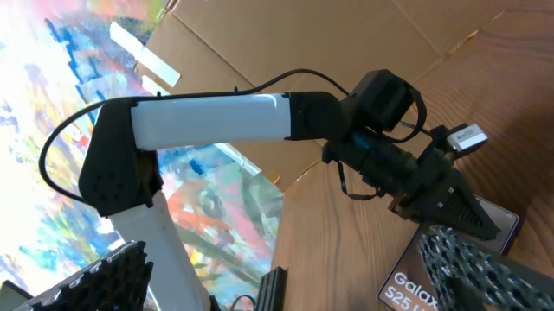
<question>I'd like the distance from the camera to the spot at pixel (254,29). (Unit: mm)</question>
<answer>726 mm or so.</answer>
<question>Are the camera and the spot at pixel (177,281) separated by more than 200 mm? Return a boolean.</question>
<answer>True</answer>
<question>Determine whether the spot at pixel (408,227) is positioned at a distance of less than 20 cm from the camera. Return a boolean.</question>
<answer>False</answer>
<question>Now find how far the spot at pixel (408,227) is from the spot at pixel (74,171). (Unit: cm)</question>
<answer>The distance is about 121.0 cm.</answer>
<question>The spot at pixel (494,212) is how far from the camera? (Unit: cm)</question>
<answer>Maybe 31.0 cm.</answer>
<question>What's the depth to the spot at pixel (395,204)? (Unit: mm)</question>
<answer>336 mm or so.</answer>
